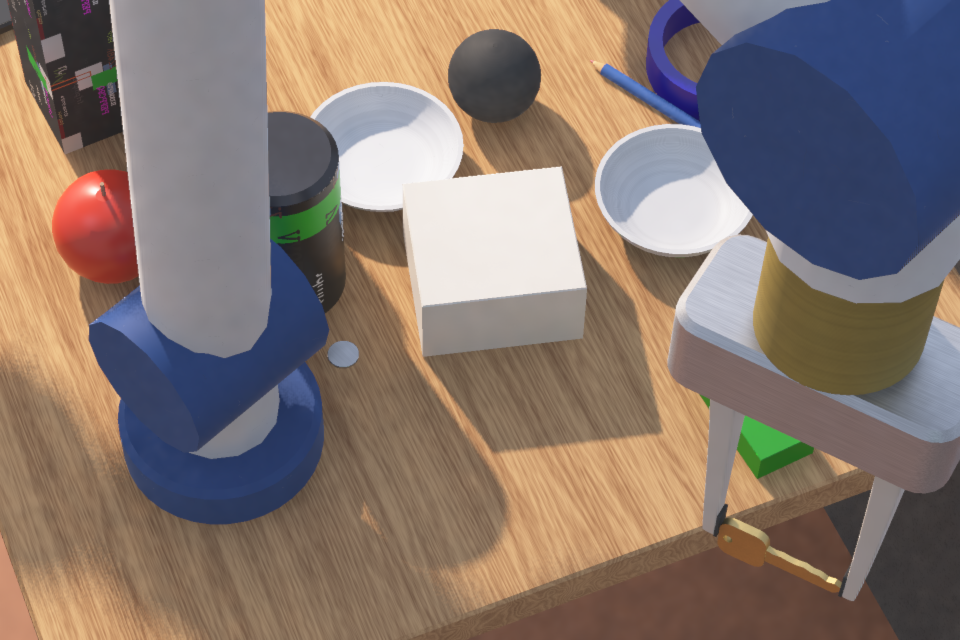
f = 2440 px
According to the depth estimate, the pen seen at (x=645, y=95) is 1.50 metres from the camera.
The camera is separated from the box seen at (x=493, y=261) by 1.37 metres.
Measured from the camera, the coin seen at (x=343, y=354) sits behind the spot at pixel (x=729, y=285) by 0.54 metres.
